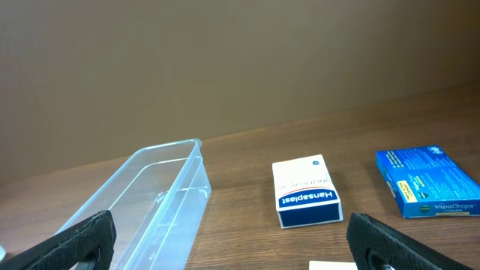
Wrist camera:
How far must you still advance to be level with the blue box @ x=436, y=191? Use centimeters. 15.3 cm
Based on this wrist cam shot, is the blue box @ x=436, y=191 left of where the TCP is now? nope
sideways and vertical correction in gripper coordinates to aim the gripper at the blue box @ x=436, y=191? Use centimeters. right: 22.6 cm and down: 10.3 cm
